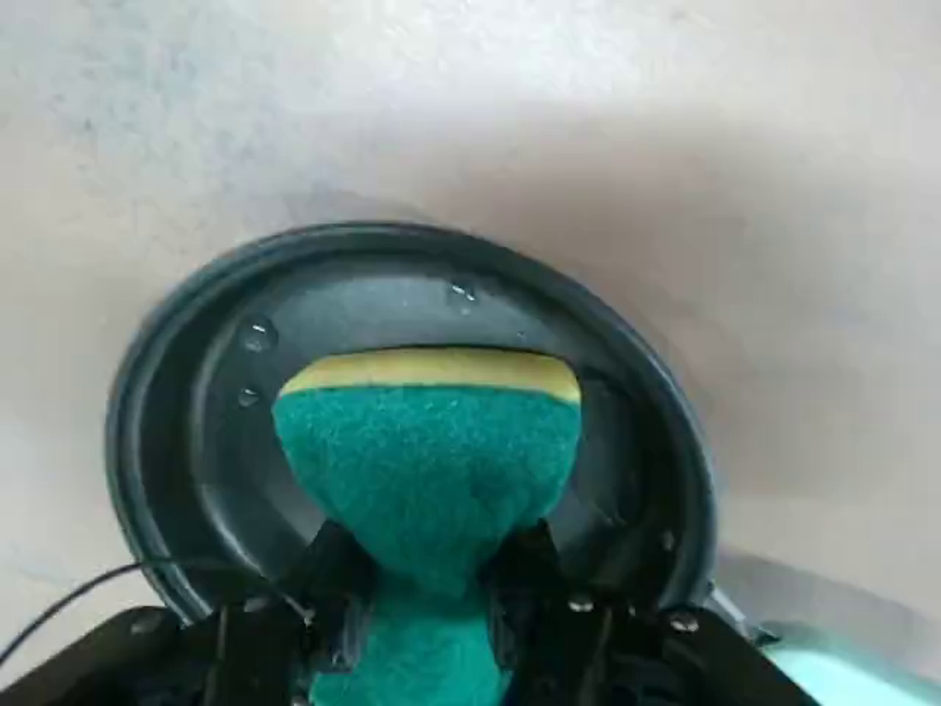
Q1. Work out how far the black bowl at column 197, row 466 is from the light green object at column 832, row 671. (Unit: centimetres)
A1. 18.3 cm

